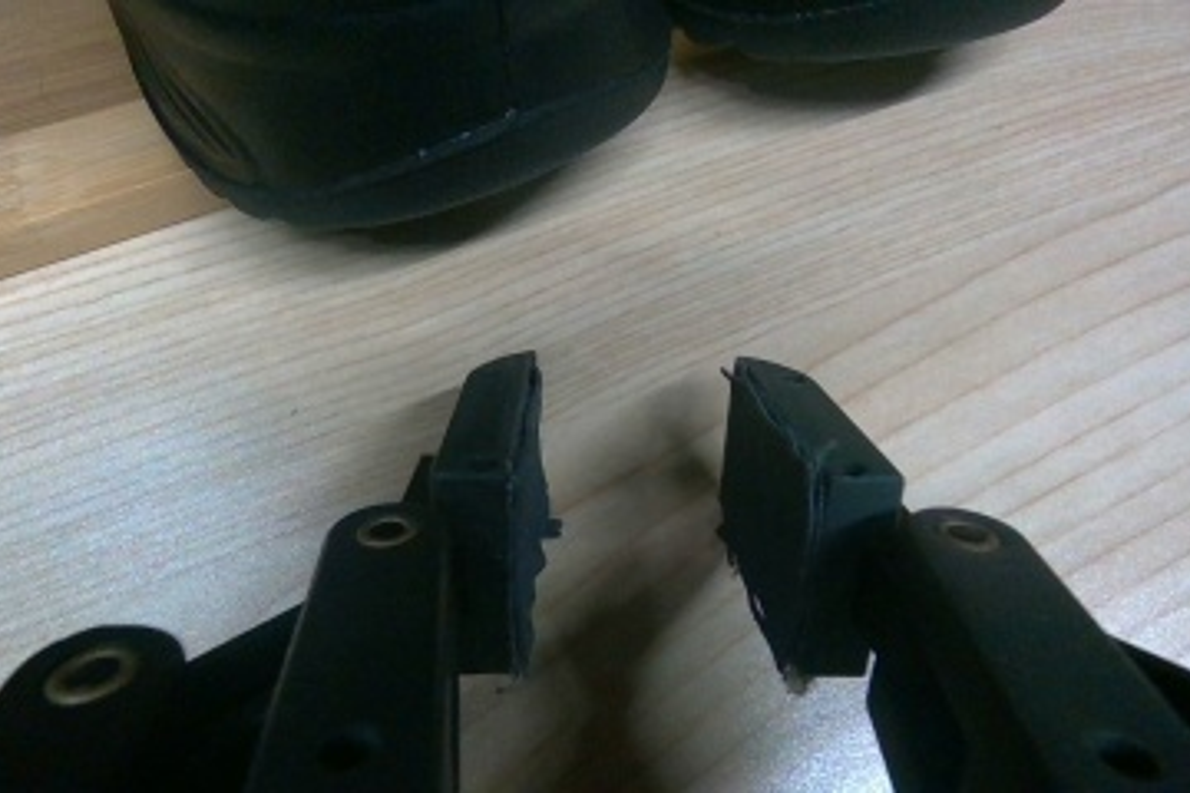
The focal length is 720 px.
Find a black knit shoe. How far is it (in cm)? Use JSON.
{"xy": [355, 110], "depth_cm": 8.8}
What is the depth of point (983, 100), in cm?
14.7
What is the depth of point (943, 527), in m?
0.068
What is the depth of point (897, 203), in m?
0.135
